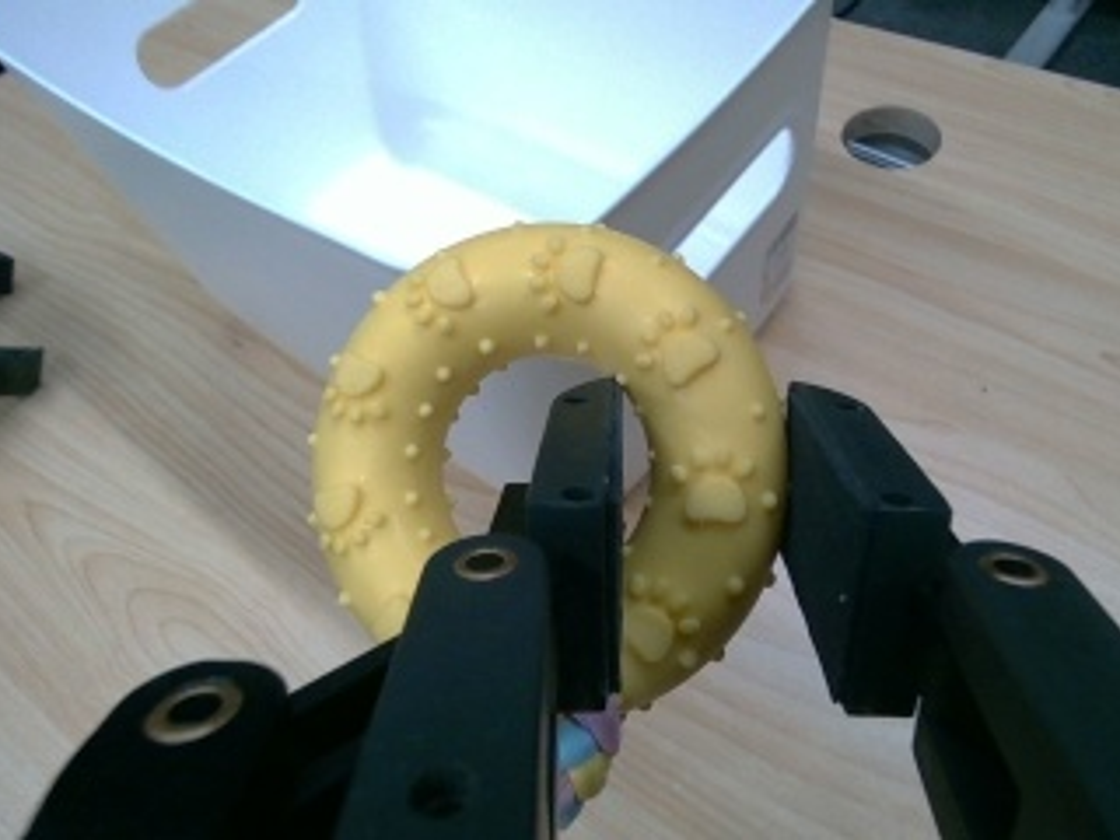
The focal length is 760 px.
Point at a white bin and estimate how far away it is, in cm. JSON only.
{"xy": [404, 124], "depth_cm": 40.8}
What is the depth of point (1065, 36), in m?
1.37
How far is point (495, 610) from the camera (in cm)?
6.5
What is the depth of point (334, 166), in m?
0.39
